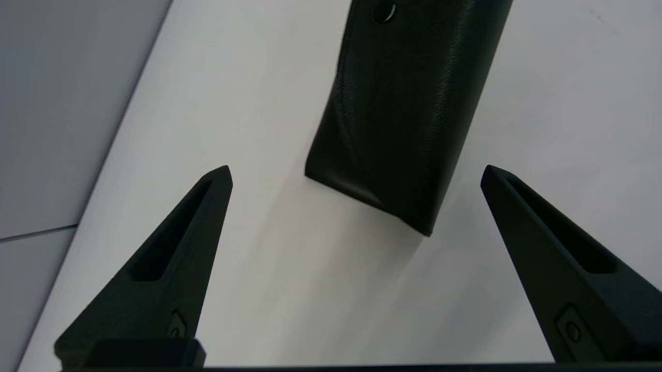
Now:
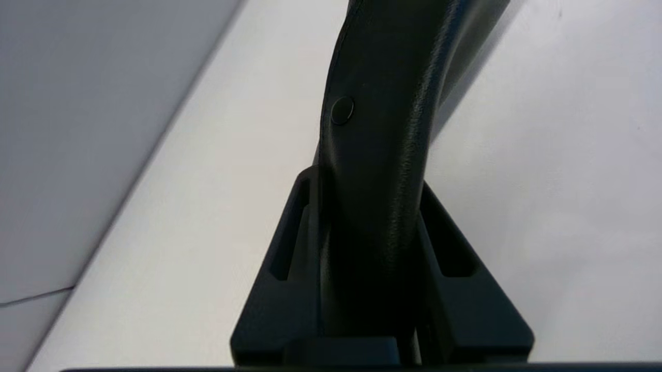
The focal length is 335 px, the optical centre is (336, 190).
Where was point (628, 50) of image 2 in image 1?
out of view
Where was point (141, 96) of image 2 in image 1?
[113, 21]
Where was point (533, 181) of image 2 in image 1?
[504, 71]
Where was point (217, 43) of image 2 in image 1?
out of view
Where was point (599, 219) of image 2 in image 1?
[565, 101]
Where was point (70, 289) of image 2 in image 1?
[73, 229]
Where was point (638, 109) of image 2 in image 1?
out of view
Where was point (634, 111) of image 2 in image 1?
out of view
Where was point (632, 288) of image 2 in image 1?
[595, 160]
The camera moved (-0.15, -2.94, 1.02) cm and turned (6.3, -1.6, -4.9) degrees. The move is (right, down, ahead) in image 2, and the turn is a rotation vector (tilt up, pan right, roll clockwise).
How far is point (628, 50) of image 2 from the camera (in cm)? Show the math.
Same point in image 1: out of view, so can't triangulate
Estimated depth ≈ 15.3 cm
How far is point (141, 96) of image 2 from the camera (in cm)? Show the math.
Same point in image 1: (113, 21)
Lens distortion: small
Corrected for the turn = (113, 21) rotated by (-6.3, 1.6, 4.9) degrees = (149, 51)
Parallax in y = 51 - 96 = -45 px
Pixels from centre = 51 - 190 = -139 px
Depth = (focal length * move down - pixels from centre * move ahead) / parallax = (335 * (-2.94) - (-139) * 1.02) / (-45) = (-984.9 - (-141.78)) / (-45) = -843.12 / (-45) = 18.7 cm
